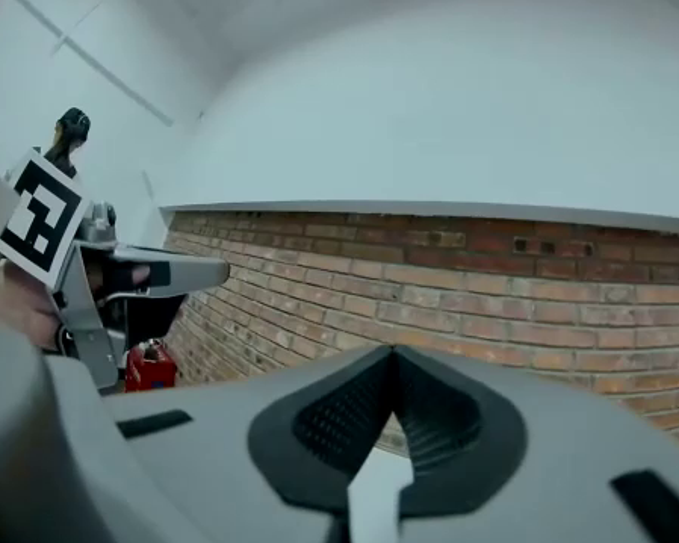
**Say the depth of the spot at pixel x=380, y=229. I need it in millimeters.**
715 millimeters.

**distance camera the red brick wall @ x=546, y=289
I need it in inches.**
16.8 inches.

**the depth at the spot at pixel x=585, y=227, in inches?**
14.9 inches.

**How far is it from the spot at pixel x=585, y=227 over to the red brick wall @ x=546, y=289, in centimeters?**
21.3 centimeters.

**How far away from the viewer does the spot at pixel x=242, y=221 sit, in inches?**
44.9 inches.

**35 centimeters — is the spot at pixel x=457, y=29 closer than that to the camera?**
No.

